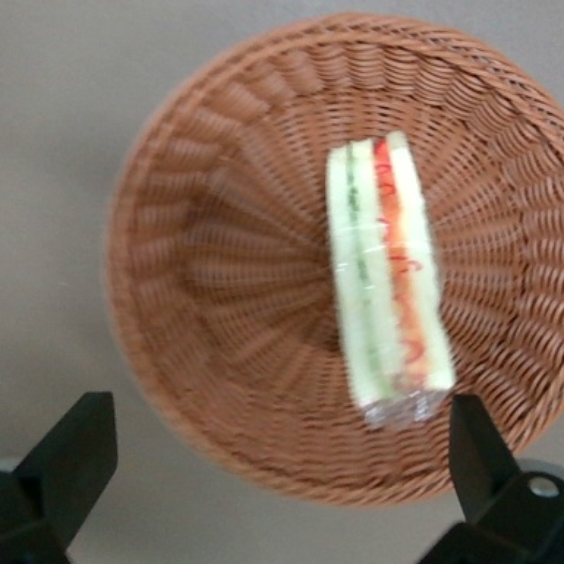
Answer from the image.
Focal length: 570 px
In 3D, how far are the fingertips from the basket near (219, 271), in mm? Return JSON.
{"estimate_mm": 221}
